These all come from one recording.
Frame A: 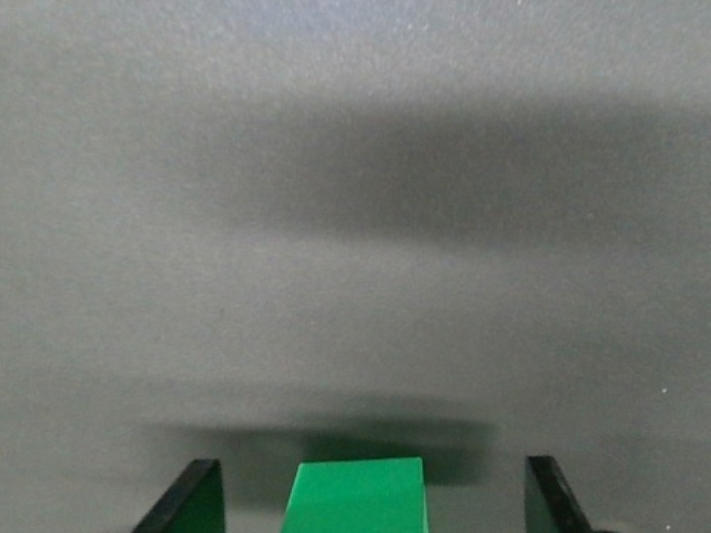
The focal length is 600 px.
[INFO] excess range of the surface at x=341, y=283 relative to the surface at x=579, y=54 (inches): 1
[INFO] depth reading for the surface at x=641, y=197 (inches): 5
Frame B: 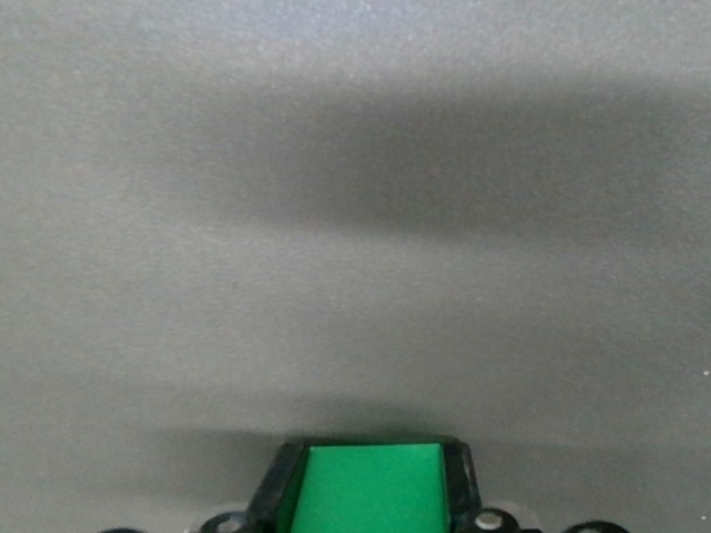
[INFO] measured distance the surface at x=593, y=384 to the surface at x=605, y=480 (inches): 1
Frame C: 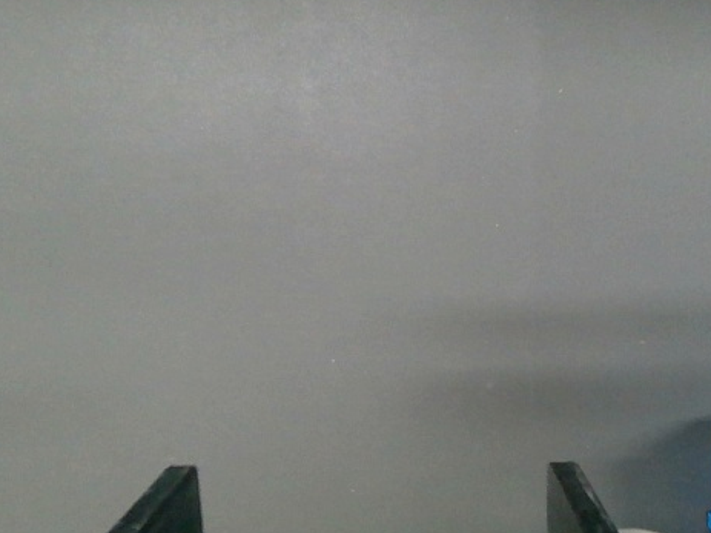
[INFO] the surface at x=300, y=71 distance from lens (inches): 22
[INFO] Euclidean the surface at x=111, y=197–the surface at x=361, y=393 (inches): 12
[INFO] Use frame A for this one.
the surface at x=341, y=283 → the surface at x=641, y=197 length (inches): 3
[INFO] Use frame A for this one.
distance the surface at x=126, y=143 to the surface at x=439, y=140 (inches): 3
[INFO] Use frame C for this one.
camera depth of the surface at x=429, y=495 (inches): 24
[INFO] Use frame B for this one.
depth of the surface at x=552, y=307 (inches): 5
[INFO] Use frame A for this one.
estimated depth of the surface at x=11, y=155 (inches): 6
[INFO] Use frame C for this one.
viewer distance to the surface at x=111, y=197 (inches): 24
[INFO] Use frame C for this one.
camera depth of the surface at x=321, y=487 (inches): 25
